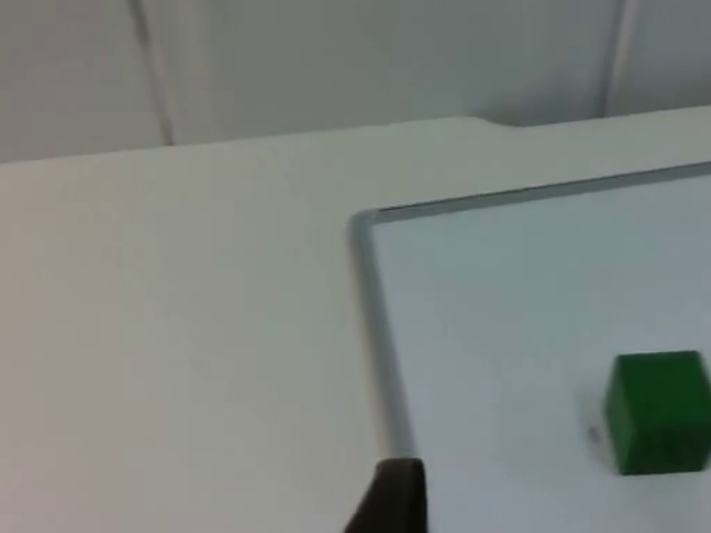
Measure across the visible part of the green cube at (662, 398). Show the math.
Physical size ≈ 6.9 cm
Edges: (659, 352), (667, 474)
Apparent size = √((667 - 659)² + (474 - 352)²) = 122 px
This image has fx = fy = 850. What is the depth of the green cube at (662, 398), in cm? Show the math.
Distance = focal length × physical size / apparent size = 850 × 6.9 / 122 = 48.1 cm
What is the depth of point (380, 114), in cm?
74.7
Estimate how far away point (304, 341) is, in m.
0.56
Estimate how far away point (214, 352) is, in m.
0.56
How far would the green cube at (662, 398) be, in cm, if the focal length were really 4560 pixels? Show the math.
Distance = focal length × physical size / apparent size = 4560 × 6.9 / 122 = 257.9 cm
